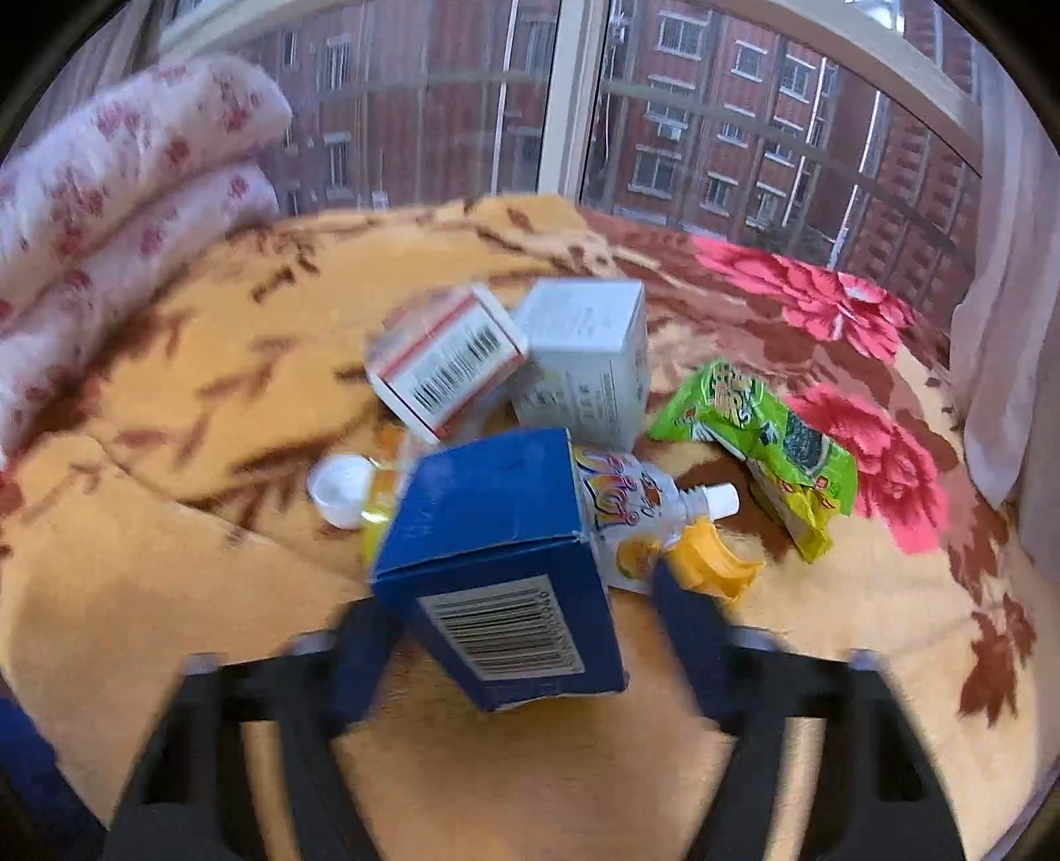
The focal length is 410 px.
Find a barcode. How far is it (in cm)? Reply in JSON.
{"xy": [450, 366], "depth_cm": 12.8}
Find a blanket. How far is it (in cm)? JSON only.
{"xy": [199, 583], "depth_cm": 12.1}
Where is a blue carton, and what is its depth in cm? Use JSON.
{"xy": [504, 570], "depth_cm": 7.8}
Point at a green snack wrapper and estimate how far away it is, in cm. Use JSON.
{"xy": [762, 451], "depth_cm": 18.5}
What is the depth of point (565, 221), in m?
0.435
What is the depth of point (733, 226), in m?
0.519
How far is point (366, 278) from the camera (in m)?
0.316
